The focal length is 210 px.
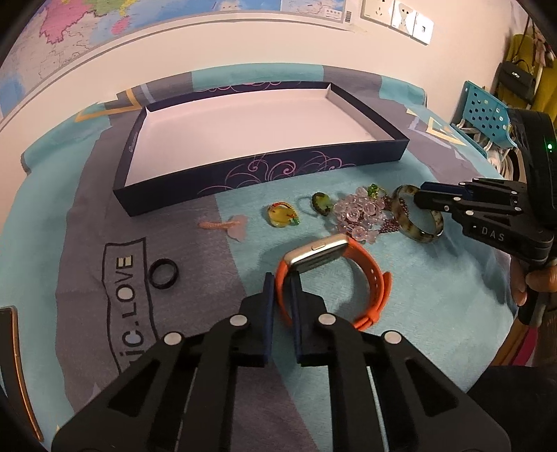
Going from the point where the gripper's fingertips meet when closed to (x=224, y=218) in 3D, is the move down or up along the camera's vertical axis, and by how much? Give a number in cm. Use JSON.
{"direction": "up", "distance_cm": 3.9}

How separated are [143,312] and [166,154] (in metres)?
0.162

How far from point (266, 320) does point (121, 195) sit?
0.459 ft

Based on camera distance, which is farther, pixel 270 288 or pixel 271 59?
pixel 271 59

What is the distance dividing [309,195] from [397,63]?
0.518 metres

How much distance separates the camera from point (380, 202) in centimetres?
17.3

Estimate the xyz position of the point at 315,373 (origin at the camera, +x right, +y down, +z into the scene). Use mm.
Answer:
(20, 84, 98)

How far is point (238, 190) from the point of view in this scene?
0.572ft

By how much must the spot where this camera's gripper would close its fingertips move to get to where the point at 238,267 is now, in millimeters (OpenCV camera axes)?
(-27, -7, 4)

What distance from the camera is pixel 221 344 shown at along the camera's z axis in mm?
63

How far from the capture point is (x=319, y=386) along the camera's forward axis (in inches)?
3.68

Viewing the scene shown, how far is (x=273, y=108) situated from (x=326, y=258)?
0.237 m

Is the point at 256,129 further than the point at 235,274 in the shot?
Yes

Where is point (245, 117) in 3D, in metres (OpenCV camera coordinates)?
(-0.045, -0.137, 0.248)

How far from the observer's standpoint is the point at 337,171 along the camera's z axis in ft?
0.650

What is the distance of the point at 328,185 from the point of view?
185 mm

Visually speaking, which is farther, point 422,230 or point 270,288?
point 422,230

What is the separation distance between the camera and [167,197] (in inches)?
6.00

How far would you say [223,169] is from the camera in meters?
0.153

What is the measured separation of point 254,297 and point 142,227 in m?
0.115

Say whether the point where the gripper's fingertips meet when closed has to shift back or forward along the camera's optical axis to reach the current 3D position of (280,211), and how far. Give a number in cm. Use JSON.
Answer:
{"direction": "forward", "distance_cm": 2.4}

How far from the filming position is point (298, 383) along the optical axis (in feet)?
0.309

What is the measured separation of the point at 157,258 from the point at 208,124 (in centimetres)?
18.1

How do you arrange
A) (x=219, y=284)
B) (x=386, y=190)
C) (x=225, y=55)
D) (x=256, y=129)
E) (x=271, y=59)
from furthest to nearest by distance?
(x=271, y=59), (x=225, y=55), (x=256, y=129), (x=386, y=190), (x=219, y=284)

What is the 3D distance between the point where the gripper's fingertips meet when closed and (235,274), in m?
0.029

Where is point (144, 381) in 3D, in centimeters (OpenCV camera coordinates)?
(-4.5, 5.2, 4.5)

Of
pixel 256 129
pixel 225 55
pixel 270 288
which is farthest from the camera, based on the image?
pixel 225 55
